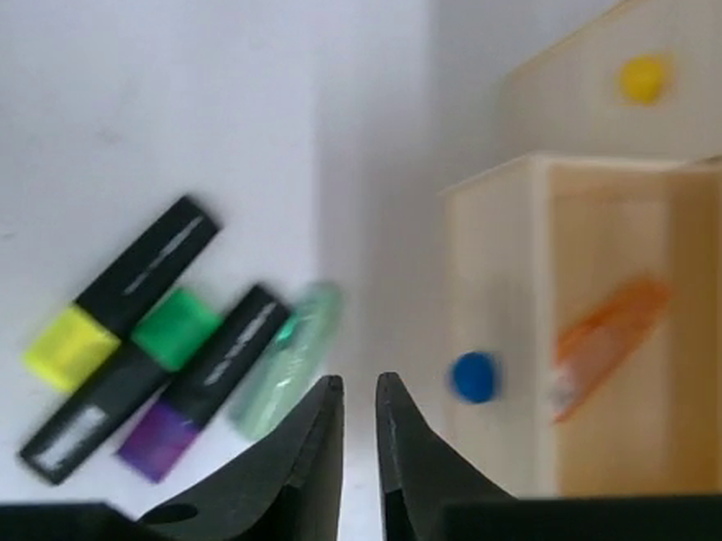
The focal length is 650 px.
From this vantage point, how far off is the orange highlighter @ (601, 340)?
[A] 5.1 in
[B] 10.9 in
B
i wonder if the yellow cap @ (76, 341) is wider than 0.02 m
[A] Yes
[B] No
A
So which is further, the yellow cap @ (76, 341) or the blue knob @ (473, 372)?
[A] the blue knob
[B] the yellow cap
B
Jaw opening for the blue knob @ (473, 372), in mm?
16 mm
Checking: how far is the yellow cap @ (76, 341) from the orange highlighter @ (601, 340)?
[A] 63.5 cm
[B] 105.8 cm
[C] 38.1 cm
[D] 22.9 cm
D
